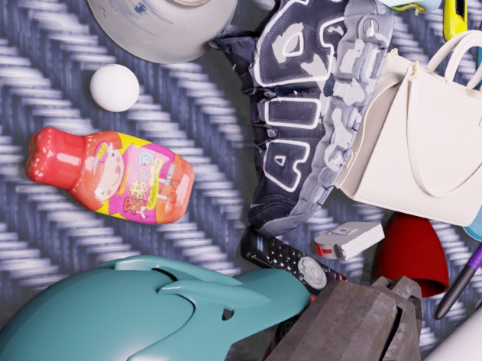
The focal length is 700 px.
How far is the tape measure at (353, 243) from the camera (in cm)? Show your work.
Edge pixels: (317, 254), (381, 225)
Real size parallel to the image plane ≈ 7.5 cm
Apparent size = √((381 − 317)² + (254 − 225)²) = 70 px
Depth = focal length × real size / apparent size = 700 × 7.5 / 70 = 75.0 cm
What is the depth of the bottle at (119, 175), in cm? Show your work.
Edge pixels: (28, 152), (191, 193)
Real size parallel to the image plane ≈ 14.5 cm
Apparent size = √((191 − 28)² + (193 − 152)²) = 168 px
Depth = focal length × real size / apparent size = 700 × 14.5 / 168 = 60.4 cm
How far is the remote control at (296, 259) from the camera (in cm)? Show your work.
Edge pixels: (245, 229), (348, 281)
Real size parallel to the image plane ≈ 12.0 cm
Apparent size = √((348 − 245)² + (281 − 229)²) = 115 px
Depth = focal length × real size / apparent size = 700 × 12.0 / 115 = 73.0 cm
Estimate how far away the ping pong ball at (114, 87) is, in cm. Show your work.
Edge pixels: (89, 87), (139, 87)
Real size parallel to the image plane ≈ 4.3 cm
Apparent size = 139 − 89 = 50 px
Depth = focal length × real size / apparent size = 700 × 4.3 / 50 = 60.2 cm
